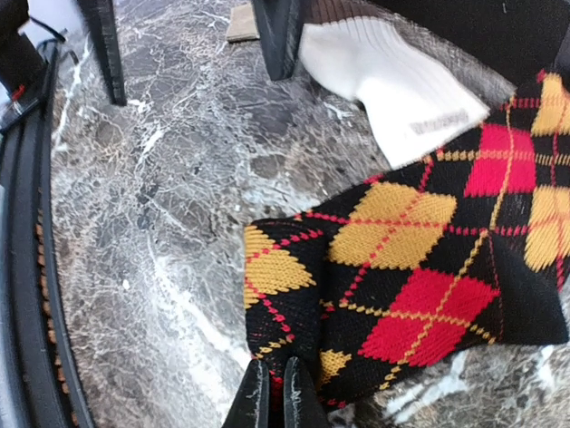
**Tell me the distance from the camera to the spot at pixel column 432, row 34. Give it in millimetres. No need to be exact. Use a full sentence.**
Looking through the camera, the spot at pixel column 432, row 34 is about 197 mm away.

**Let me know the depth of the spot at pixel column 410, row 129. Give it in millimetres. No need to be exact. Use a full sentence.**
The spot at pixel column 410, row 129 has a depth from the camera of 139 mm.

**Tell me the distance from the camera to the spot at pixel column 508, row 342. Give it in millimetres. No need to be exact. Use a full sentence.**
The distance between the lens and the spot at pixel column 508, row 342 is 88 mm.

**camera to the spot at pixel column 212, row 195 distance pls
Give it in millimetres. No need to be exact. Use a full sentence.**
The spot at pixel column 212, row 195 is at a depth of 146 mm.

